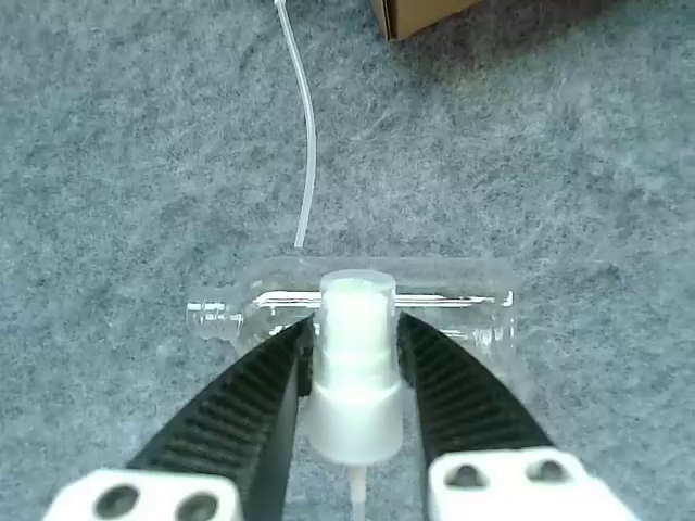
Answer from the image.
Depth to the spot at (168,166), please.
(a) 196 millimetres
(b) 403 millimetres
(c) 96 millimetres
a
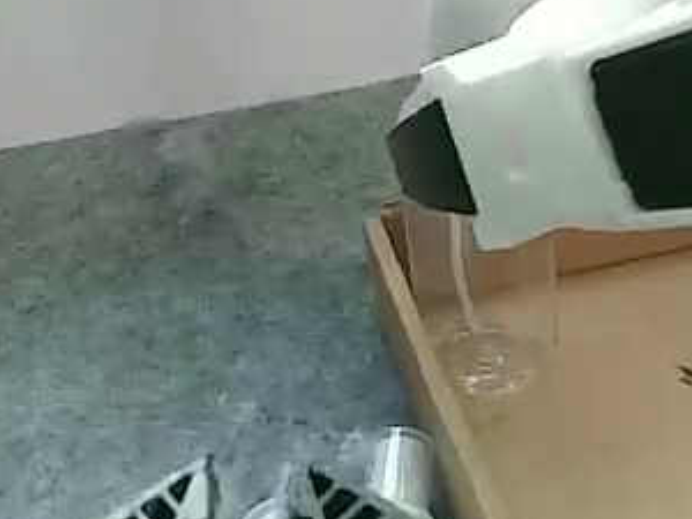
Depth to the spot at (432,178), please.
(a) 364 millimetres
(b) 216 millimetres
b
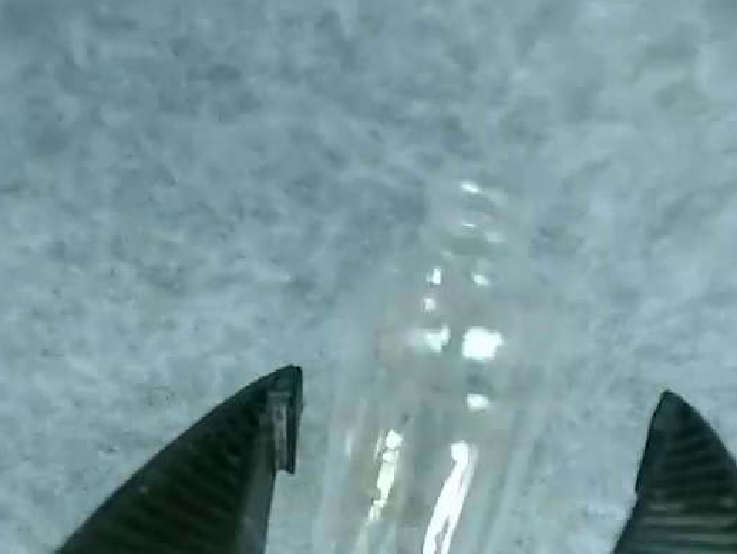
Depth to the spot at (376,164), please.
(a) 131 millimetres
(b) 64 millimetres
a
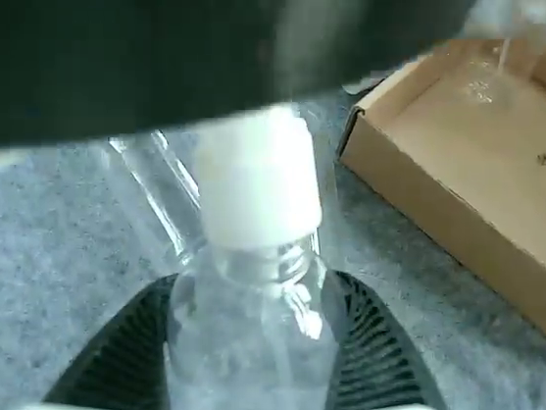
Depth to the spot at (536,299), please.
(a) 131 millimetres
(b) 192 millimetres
b
